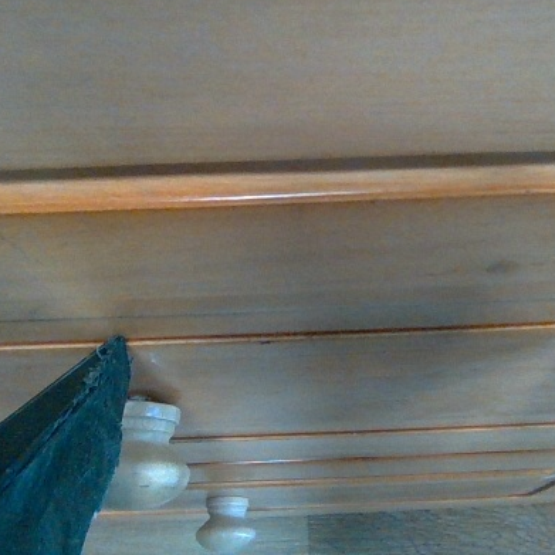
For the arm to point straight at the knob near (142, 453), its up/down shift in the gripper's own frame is 3 cm down.
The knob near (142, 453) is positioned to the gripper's left.
